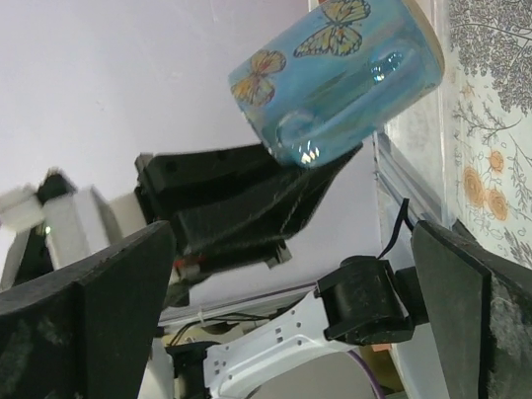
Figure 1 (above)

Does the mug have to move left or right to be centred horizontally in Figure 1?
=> left
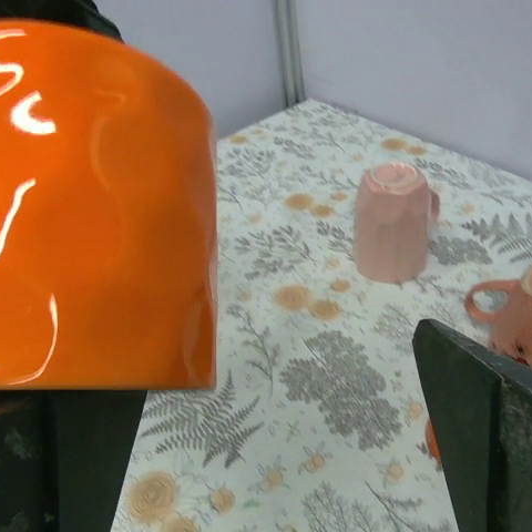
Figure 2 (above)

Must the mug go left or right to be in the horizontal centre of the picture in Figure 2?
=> left
